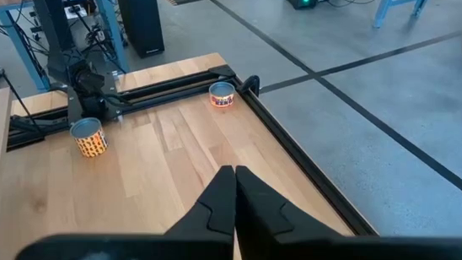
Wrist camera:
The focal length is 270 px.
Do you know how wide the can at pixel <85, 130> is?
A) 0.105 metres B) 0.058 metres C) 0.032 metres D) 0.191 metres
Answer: B)
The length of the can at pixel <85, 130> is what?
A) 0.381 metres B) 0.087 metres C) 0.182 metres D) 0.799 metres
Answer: B)
